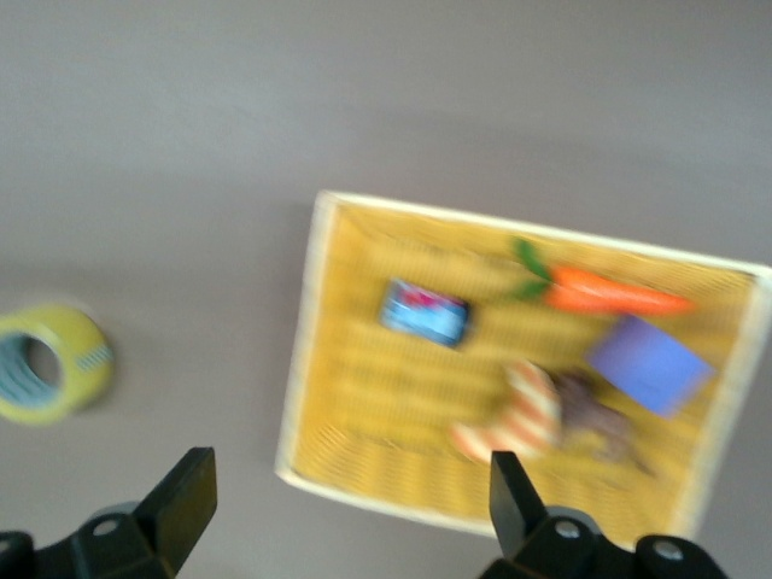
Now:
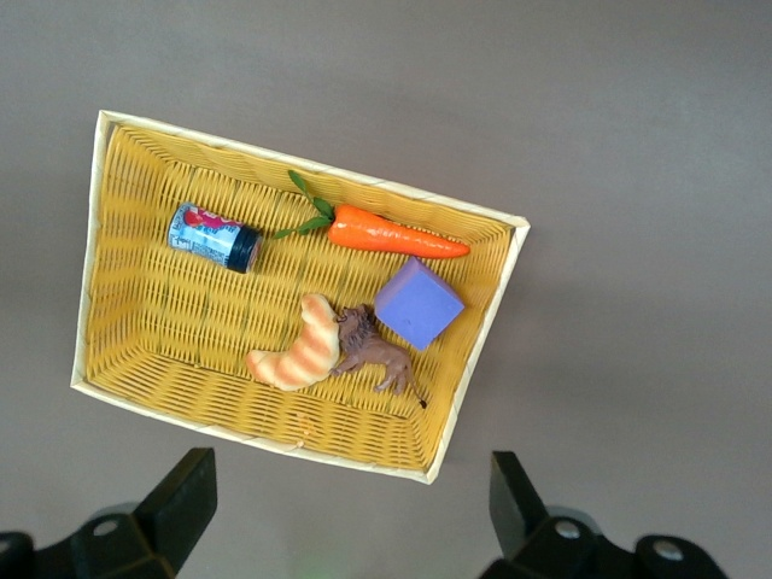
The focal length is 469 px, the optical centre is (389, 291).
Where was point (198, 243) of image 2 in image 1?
[417, 319]
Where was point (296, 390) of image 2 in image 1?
hidden
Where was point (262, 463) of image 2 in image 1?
[461, 545]
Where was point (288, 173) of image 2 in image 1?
[513, 239]
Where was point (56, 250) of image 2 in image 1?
[248, 335]
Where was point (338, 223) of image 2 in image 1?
[557, 287]
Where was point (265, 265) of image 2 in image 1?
[468, 335]
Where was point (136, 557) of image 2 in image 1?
on the gripper
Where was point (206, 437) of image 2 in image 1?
[401, 520]
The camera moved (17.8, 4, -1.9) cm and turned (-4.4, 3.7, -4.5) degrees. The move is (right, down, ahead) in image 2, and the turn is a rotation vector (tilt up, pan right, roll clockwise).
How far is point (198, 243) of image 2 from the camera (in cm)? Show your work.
Match in image 1: (417, 319)
Lens distortion: small
With the camera's turn undone = (417, 319) rotated by (4.4, -3.7, 4.5) degrees = (386, 284)
Shift in x = 386 − 198 = 188 px
Pixels from centre = 386 − 389 = -3 px
Depth = (focal length × move right − pixels from centre × move ahead) / shift = (469 × 17.8 − (-3) × (-1.9)) / 188 = (8348.2 − 5.7) / 188 = 8342.5 / 188 = 44.4 cm
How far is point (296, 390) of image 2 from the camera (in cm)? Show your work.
Match in image 1: hidden, so can't triangulate
Depth by eye ≈ 50.5 cm
